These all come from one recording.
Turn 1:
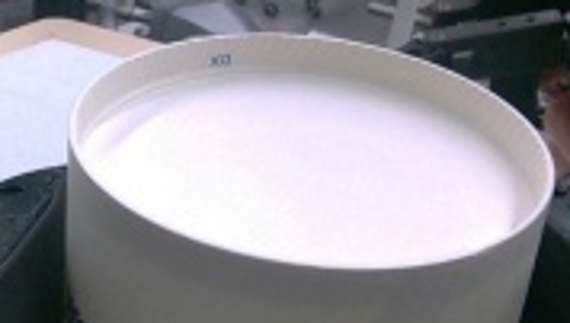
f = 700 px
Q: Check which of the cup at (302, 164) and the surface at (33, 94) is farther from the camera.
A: surface at (33, 94)
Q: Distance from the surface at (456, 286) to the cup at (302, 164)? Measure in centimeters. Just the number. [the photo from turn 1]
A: 2.5
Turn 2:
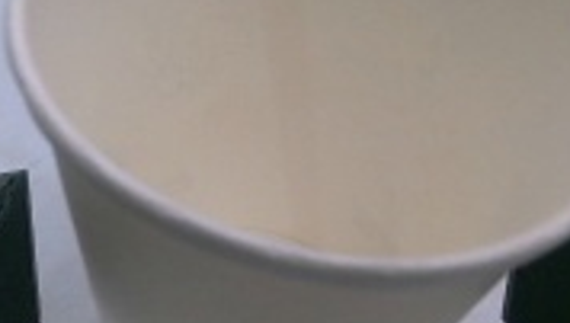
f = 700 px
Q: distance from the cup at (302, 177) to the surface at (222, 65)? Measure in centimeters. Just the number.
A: 2.8
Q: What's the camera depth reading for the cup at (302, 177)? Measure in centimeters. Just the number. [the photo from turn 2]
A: 13.3
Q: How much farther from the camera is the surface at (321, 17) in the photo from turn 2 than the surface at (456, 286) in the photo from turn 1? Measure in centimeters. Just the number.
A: 4.4
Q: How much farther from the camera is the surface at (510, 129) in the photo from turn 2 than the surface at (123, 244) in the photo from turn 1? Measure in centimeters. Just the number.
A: 2.5
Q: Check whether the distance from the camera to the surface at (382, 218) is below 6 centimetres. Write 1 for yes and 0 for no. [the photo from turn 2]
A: 0
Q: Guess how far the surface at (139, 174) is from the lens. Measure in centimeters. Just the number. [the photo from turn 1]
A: 8.2
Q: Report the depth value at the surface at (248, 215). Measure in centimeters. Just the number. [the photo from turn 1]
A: 7.8
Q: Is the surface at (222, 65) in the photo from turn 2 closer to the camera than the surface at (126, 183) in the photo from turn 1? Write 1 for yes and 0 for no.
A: 0
